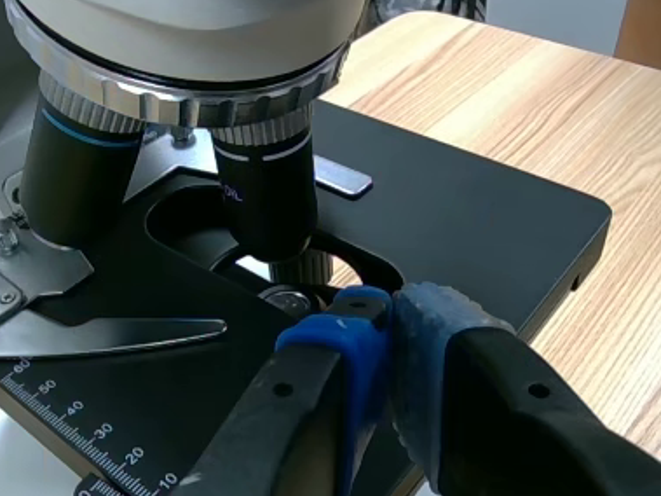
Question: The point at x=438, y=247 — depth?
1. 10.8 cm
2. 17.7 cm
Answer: 2. 17.7 cm

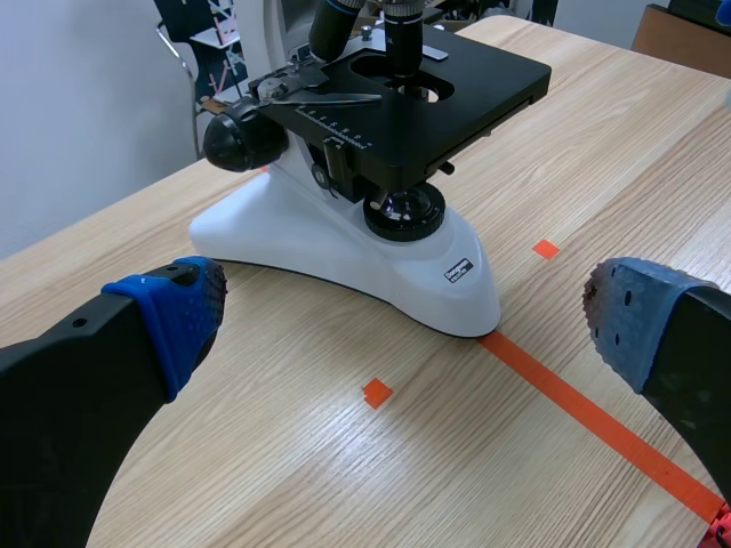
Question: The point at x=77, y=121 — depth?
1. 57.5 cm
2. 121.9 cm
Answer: 2. 121.9 cm

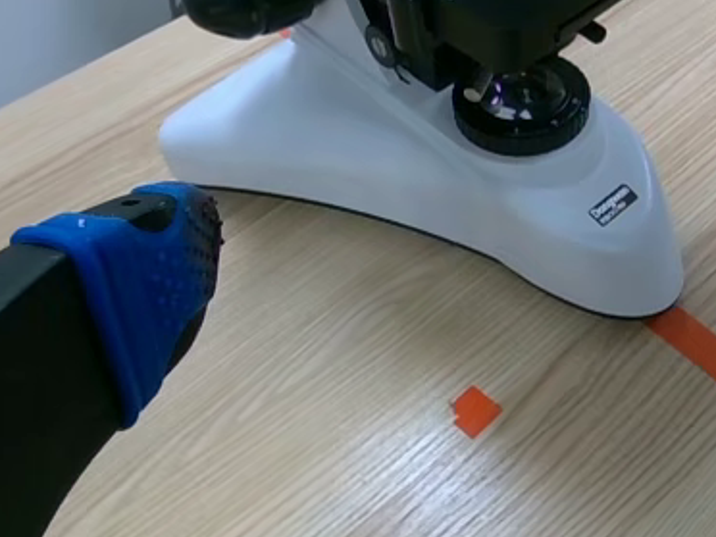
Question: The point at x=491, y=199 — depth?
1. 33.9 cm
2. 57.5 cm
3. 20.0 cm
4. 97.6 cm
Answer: 1. 33.9 cm

